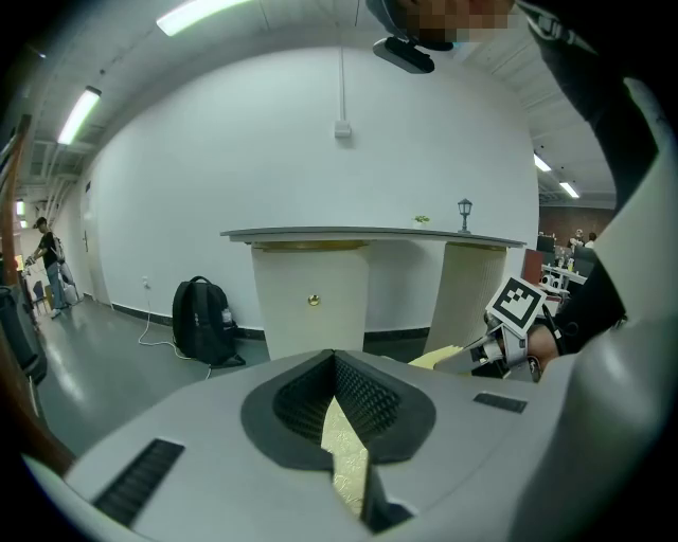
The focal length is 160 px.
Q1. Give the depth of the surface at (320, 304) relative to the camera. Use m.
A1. 0.392 m

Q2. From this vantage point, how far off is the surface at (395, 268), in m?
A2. 0.932 m

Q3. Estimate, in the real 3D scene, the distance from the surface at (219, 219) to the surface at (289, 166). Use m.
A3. 0.537 m

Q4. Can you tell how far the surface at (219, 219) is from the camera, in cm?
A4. 84.3 cm

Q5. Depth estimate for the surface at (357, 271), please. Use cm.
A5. 42.7 cm

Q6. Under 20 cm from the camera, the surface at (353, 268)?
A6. nope

